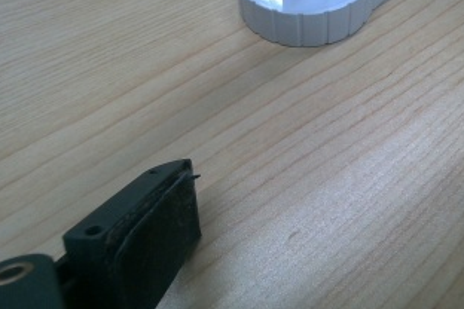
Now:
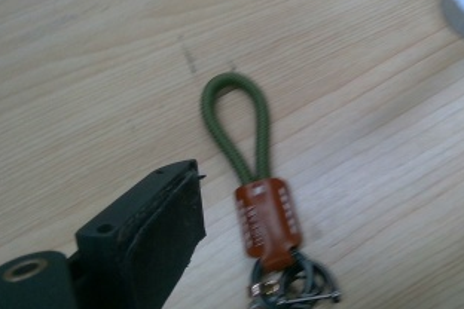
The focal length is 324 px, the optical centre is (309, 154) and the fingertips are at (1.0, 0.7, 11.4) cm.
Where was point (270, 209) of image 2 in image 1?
out of view
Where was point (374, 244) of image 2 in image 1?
out of view
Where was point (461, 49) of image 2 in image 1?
[260, 53]
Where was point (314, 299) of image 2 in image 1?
out of view
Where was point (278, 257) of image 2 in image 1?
out of view
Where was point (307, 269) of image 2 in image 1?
out of view
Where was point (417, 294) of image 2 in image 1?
out of view
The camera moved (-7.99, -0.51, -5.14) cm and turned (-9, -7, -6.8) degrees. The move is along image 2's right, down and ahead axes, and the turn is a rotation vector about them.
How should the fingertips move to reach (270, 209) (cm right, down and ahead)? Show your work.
Same point in image 1: out of view, so can't triangulate
Depth ≈ 14.2 cm
Right of the camera = (x - centre x) × depth / focal length = (270 - 309) × 14.2 / 324 = -1.7 cm
Down from the camera = (y - centre y) × depth / focal length = (209 - 154) × 14.2 / 324 = 2.4 cm
From the fingertips = (right, down, depth) - fingertips = (-1.7, 2.4, 14.2) - (1.0, 0.7, 11.4) = (-2.7, 1.7, 2.8) cm
Would closing now pinch that exact spot? no
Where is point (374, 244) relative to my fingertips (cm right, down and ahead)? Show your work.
Same point in image 1: out of view, so can't triangulate
Depth ≈ 14.5 cm
Right of the camera = (x - centre x) × depth / focal length = (374 - 309) × 14.5 / 324 = 2.9 cm
Down from the camera = (y - centre y) × depth / focal length = (244 - 154) × 14.5 / 324 = 4.0 cm
From the fingertips = (right, down, depth) - fingertips = (2.9, 4.0, 14.5) - (1.0, 0.7, 11.4) = (1.9, 3.3, 3.1) cm
Would closing now pinch that exact spot? no
